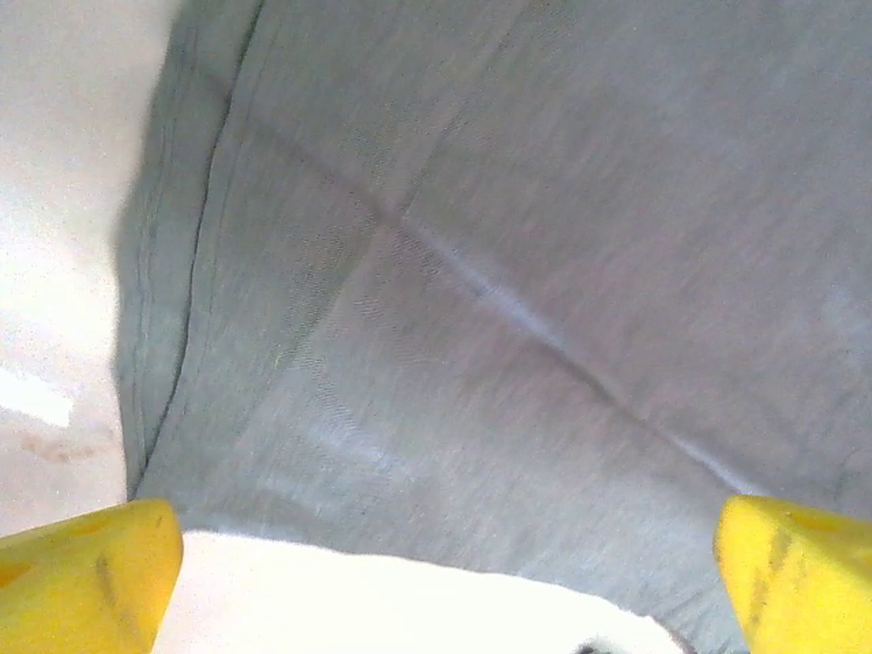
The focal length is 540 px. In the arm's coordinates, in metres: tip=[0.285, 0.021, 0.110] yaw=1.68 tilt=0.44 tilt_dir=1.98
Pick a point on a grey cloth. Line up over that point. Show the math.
Grey cloth: pixel (518, 273)
Going straight down, the gripper lands at: (326, 353)
Offset right in the picture: about 0.072 m
Offset up in the picture: about 0.019 m
Picture right, in the arm's axes = (cos(yaw), sin(yaw)) = (cos(1.68), sin(1.68)) = (-0.109, 0.994)
Picture up, in the arm's axes = (-sin(yaw), cos(yaw)) = (-0.994, -0.109)
Move = offset right * picture right + offset up * picture up = 0.072 * (-0.109, 0.994) + 0.019 * (-0.994, -0.109) = (-0.027, 0.069) m
New position = tip + move = (0.285, 0.021) + (-0.027, 0.069) = (0.258, 0.090) m
Length of the move = sqrt((-0.027)^2 + 0.069^2) = 0.074 m
Lined up before moving (within 0.02 m)? 0.074 >= 0.02, so no
